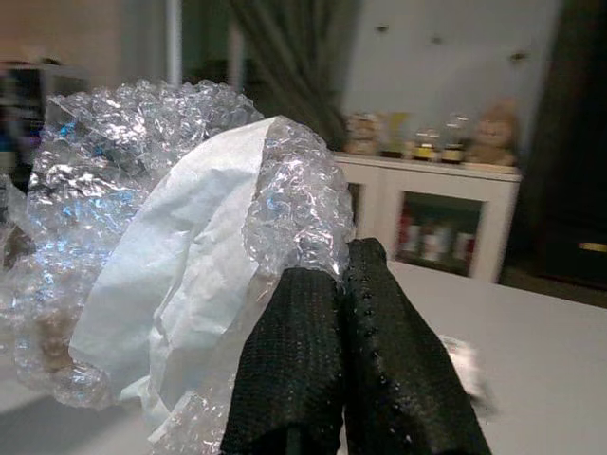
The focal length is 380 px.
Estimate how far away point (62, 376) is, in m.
0.114
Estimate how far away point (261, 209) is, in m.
0.103
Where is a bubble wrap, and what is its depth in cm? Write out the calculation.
Pixel: (112, 141)
Edge pixels: (17, 366), (167, 85)
Apparent size = √((167 - 17)² + (366 - 85)²) = 319 px
Actual size ≈ 10.1 cm
Depth = focal length · actual size / apparent size = 380 · 10.1 / 319 = 12.0 cm
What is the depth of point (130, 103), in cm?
12.7
